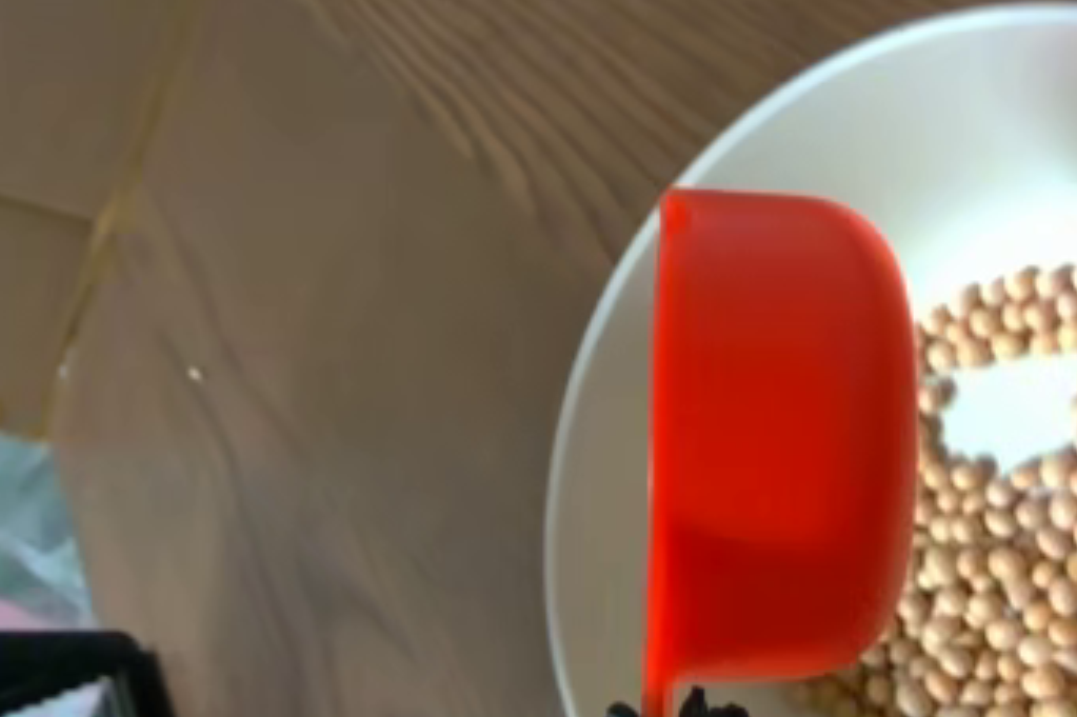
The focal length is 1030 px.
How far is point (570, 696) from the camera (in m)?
0.209
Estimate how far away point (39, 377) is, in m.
0.876
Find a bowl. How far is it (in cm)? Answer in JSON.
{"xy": [1037, 134], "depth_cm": 18.4}
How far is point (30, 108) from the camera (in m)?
0.755
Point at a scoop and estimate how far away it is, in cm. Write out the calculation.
Pixel: (784, 326)
Endpoints: (775, 677), (790, 197)
Apparent size = sqrt((790 - 775)^2 + (677 - 197)^2) = 480 px
Physical size ≈ 5.1 cm
Distance = focal length * physical size / apparent size = 1030 * 5.1 / 480 = 10.9 cm
